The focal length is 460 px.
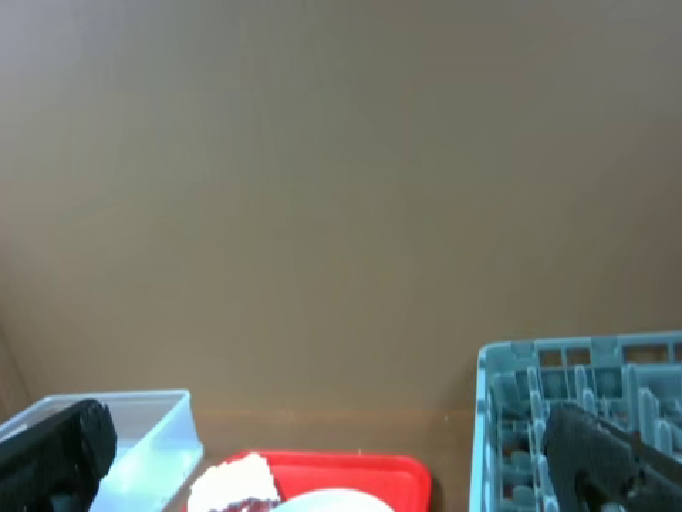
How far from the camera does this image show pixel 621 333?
584mm

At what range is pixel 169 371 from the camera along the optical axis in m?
0.819

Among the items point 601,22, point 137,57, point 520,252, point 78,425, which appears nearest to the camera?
point 78,425

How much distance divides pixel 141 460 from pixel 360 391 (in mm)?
320

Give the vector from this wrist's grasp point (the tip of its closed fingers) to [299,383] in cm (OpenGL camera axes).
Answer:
(-6.5, -17.1, -64.9)

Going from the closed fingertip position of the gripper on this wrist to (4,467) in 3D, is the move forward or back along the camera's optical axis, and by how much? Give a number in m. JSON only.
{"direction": "back", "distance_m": 0.031}

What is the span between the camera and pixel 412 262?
24.88 inches

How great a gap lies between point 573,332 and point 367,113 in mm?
387

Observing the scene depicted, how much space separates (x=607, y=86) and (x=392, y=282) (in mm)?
343

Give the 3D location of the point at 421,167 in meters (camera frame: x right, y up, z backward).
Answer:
(0.102, 0.113, -0.592)

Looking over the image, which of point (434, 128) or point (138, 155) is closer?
point (434, 128)

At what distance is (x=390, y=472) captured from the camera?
1.861 feet

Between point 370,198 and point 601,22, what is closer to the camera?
point 601,22

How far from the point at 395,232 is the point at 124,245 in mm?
460

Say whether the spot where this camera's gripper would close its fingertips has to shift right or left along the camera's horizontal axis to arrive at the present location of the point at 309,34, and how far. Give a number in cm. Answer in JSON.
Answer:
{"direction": "left", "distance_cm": 3.8}

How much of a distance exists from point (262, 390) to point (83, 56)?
595 millimetres

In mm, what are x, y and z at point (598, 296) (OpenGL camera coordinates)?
(320, -50, -579)

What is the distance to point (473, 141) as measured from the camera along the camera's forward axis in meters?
0.566

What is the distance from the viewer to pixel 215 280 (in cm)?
73.2

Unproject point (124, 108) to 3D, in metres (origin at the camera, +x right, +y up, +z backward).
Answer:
(-0.330, 0.224, -0.688)

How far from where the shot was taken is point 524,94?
0.536 meters

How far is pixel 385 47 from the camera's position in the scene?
56.2cm

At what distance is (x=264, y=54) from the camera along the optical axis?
1.984 ft

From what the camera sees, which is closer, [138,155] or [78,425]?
[78,425]

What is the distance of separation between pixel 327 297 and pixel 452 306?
179mm

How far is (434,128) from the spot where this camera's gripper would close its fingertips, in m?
0.530

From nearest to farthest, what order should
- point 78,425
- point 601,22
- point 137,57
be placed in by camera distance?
point 78,425 < point 601,22 < point 137,57
